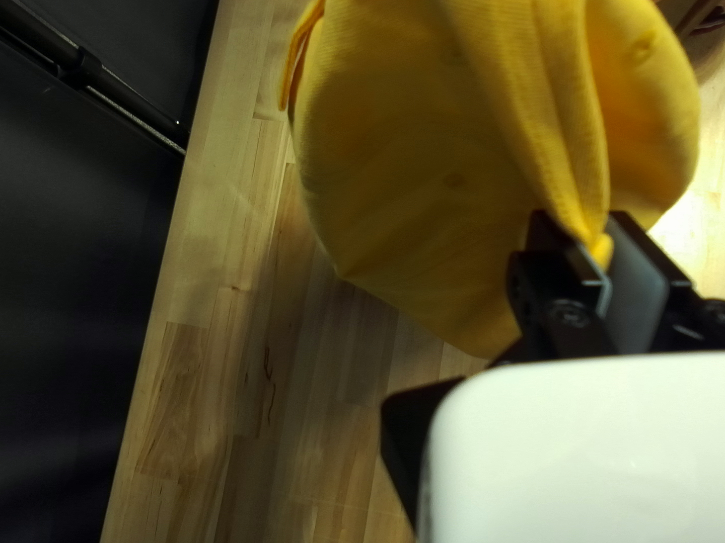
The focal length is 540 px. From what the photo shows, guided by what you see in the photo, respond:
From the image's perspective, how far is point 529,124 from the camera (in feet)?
0.384

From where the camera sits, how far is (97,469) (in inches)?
25.06

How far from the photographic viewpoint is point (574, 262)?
0.401 ft

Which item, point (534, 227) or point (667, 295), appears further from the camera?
point (534, 227)

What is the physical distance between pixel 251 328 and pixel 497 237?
1.303ft

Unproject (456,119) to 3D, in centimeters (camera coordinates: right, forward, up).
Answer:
(2.4, 13.4, 3.9)

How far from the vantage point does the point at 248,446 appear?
0.508 m

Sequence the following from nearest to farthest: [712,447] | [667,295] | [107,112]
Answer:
[712,447] → [667,295] → [107,112]

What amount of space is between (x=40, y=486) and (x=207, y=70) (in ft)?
1.543

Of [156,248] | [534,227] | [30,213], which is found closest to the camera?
[534,227]

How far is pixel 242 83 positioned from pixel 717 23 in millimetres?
446

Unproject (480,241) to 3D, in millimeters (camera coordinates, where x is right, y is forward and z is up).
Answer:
(36, 164, 10)

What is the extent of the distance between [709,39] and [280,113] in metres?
0.422

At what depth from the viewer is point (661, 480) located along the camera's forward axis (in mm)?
62

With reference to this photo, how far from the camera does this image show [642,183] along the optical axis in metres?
0.157

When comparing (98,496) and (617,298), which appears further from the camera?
(98,496)

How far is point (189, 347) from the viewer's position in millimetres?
529

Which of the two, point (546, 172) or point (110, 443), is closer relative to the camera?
point (546, 172)

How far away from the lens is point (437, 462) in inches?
2.72

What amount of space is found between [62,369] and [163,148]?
9.83 inches

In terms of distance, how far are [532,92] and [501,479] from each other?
8.3 centimetres

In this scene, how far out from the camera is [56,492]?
0.579m

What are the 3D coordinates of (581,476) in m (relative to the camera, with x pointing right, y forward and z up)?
(0.026, 0.063, -0.024)
